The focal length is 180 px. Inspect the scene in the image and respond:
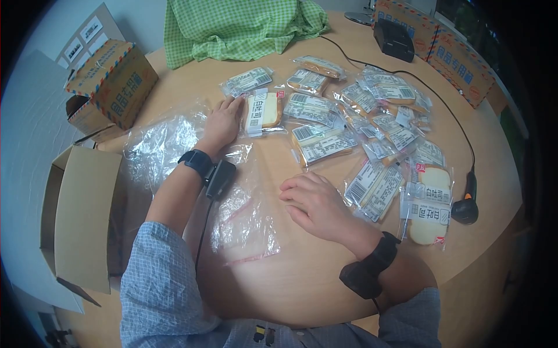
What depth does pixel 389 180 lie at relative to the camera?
257mm

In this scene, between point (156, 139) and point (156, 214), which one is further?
point (156, 139)

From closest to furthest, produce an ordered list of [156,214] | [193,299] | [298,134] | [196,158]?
[193,299] → [156,214] → [196,158] → [298,134]

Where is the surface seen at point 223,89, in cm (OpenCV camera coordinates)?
(-10.4, -23.5, 41.6)

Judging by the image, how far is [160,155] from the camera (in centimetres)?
36.2

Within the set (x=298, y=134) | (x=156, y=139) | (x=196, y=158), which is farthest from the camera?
(x=156, y=139)

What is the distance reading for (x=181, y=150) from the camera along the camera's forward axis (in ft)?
1.206

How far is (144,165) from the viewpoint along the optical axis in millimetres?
352

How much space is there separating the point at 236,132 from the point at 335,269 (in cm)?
31.1

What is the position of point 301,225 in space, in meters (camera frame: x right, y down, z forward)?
(0.056, 0.067, 0.251)

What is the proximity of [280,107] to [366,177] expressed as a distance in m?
0.214

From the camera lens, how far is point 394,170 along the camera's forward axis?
0.260 m

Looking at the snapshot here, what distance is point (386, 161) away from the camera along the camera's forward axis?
0.817 ft

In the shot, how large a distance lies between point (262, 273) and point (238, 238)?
70 mm

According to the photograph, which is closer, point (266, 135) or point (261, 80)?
point (266, 135)

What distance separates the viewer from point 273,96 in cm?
35.6

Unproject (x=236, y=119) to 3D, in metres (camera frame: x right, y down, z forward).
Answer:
(-0.055, -0.125, 0.352)

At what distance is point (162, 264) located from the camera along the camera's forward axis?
174 mm

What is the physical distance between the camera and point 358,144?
0.978ft

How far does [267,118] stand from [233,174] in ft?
0.419

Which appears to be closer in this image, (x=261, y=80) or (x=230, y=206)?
(x=230, y=206)

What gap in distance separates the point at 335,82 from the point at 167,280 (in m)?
0.500

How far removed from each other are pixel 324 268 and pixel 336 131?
0.242 metres
